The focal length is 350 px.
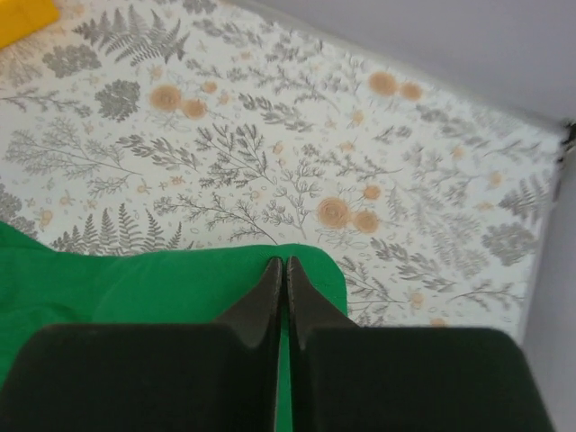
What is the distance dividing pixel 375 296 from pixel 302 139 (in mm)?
212

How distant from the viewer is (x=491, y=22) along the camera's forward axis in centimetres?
41.4

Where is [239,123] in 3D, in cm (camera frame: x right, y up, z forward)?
(-6.2, 12.3, 45.1)

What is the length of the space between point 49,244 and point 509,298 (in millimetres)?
529

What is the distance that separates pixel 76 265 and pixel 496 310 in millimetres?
470

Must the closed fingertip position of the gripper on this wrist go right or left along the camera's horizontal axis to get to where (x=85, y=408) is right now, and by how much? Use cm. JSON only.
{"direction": "left", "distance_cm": 1.6}

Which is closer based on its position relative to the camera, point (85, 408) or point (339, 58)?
point (85, 408)

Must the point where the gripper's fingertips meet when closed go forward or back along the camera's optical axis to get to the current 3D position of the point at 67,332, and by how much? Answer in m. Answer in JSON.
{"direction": "back", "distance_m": 0.115}

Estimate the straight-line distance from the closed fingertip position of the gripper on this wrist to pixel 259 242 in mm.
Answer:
261

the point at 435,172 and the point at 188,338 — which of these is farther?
the point at 435,172

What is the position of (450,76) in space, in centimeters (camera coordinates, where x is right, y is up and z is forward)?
(22.7, 20.1, 49.2)

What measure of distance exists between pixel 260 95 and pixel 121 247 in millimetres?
256

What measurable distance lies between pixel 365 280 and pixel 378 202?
9.6 cm

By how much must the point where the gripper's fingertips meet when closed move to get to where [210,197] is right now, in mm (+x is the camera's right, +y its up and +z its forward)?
(-91, 46, 271)

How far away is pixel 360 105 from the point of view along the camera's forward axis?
1.541 feet

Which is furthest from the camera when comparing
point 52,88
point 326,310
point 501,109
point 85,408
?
point 501,109

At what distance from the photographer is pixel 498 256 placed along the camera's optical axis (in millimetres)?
422

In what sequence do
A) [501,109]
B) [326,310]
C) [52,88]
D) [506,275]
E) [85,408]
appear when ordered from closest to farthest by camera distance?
[85,408]
[326,310]
[506,275]
[52,88]
[501,109]

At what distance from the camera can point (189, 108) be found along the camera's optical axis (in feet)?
1.485

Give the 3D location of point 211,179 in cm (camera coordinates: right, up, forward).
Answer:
(-9.3, 4.9, 42.6)

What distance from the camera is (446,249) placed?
0.420m

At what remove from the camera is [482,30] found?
42.5 centimetres

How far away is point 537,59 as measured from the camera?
43.1 centimetres

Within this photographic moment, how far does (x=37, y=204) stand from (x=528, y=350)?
586mm

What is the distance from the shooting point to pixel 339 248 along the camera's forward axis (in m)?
0.412

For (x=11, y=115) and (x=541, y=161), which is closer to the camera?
(x=11, y=115)

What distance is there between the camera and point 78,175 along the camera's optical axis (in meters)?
0.417
